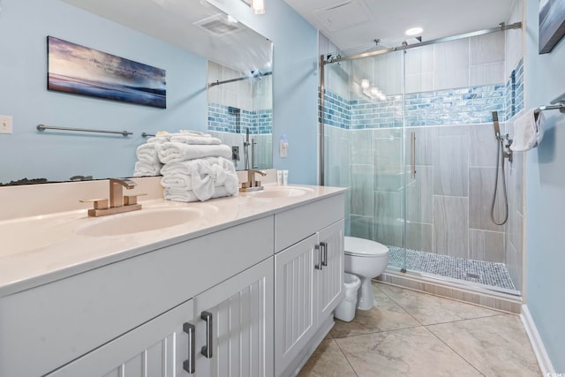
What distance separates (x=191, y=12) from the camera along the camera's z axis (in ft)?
4.87

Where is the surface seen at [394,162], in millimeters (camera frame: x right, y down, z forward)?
(1004, -238, 2652)

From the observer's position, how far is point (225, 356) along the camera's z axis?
2.97 feet

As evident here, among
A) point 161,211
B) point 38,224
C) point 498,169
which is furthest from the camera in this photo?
point 498,169

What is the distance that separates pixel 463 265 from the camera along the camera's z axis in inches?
108

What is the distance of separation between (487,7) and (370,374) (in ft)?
8.86

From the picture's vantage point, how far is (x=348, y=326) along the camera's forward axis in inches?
73.9

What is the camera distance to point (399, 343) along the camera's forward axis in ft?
5.53

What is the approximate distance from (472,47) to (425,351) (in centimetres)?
267

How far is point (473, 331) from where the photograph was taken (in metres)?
1.79

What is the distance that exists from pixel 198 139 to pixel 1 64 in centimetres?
66

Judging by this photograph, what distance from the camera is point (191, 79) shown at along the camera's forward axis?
1.46 metres

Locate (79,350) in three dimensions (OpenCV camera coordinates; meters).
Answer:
(-0.38, 0.30, 0.55)

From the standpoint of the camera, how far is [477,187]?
2.82 meters

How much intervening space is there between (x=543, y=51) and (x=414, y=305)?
5.50ft

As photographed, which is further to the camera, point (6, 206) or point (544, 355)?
point (544, 355)

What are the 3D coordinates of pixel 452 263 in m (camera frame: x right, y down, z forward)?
(1.61, 0.71, 2.79)

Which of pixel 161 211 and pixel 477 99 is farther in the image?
pixel 477 99

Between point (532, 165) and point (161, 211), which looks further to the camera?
point (532, 165)

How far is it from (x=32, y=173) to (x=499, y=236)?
3388mm

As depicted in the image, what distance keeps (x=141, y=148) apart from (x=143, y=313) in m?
0.79

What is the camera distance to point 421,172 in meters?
3.06

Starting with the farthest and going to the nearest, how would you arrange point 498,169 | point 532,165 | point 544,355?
point 498,169 → point 532,165 → point 544,355
